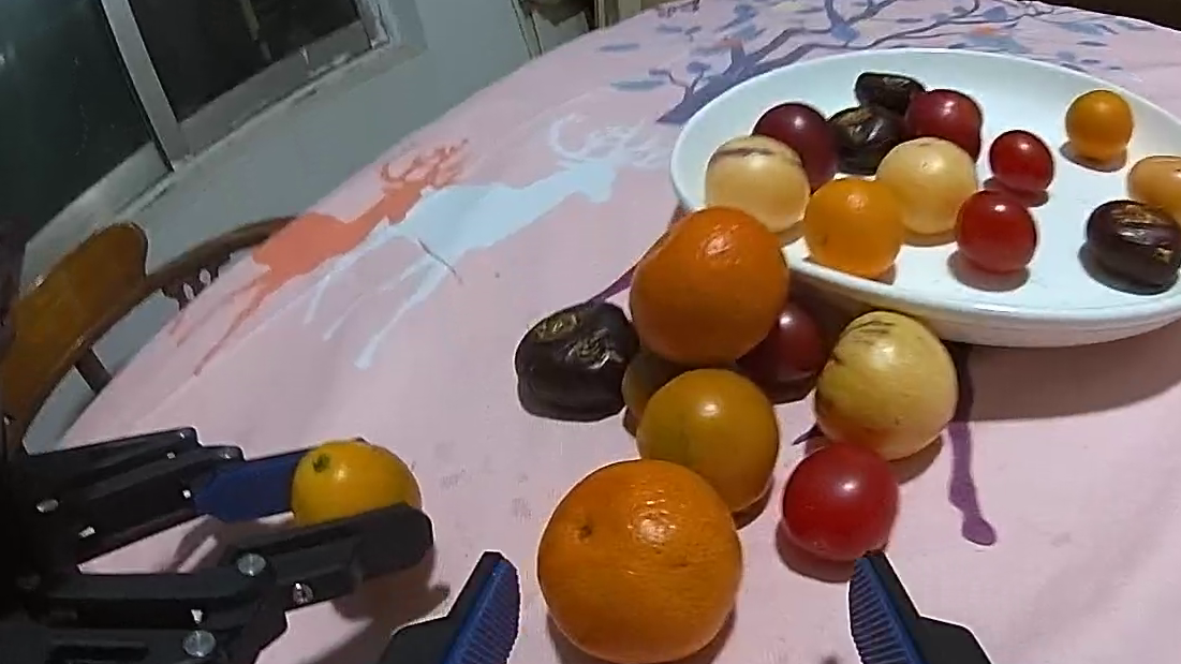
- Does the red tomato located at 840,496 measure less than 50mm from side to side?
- yep
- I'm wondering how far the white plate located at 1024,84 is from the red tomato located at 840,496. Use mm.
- They're about 298mm apart.
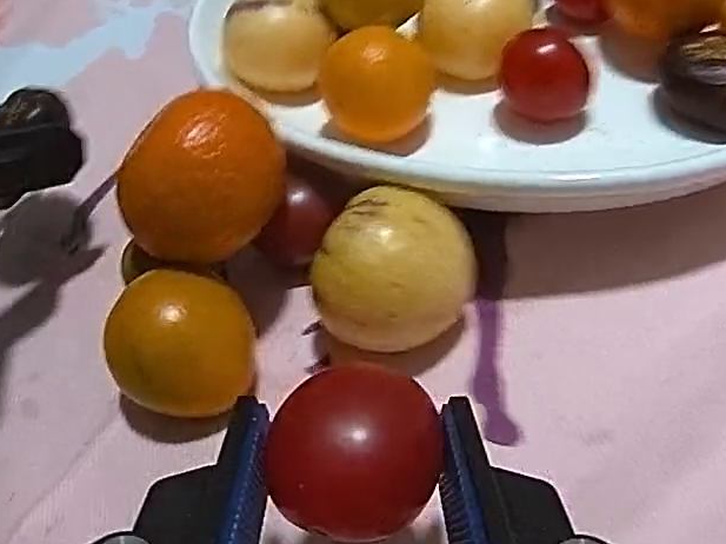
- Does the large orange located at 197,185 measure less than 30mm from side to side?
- nope
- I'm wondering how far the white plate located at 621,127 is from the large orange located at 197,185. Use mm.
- They're about 135mm apart.
